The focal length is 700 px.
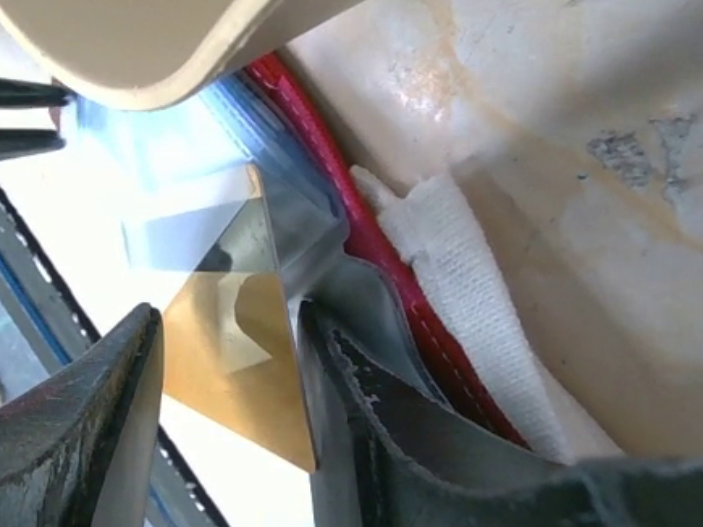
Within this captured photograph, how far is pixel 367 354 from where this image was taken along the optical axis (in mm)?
113

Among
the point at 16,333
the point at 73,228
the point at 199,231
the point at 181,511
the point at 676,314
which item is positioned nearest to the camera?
the point at 676,314

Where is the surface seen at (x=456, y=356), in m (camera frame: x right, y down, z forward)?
(0.016, 0.014, 0.115)

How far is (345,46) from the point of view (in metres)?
0.107

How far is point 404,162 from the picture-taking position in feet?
0.366

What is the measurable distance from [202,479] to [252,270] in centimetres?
20.1

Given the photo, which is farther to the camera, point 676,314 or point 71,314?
point 71,314

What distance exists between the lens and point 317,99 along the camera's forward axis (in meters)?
0.118

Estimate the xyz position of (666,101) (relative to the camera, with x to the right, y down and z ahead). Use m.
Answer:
(0.034, -0.018, 0.080)

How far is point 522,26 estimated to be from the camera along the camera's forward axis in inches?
3.37

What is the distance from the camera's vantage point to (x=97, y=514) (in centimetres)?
7.7

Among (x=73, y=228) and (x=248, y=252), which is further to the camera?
(x=73, y=228)

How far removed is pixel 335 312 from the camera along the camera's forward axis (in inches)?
5.06

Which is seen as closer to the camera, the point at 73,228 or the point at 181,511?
the point at 73,228

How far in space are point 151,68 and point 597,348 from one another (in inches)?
2.87

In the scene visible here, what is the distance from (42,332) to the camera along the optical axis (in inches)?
14.45

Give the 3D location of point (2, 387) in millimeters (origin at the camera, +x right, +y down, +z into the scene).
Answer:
(-331, 119, 630)

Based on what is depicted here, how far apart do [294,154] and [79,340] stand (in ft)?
0.835

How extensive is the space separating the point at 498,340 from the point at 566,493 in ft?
0.223

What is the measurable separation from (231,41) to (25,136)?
5.16 inches

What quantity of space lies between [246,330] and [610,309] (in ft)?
0.218

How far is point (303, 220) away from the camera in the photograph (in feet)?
0.397

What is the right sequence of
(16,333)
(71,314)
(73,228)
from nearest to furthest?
1. (73,228)
2. (71,314)
3. (16,333)
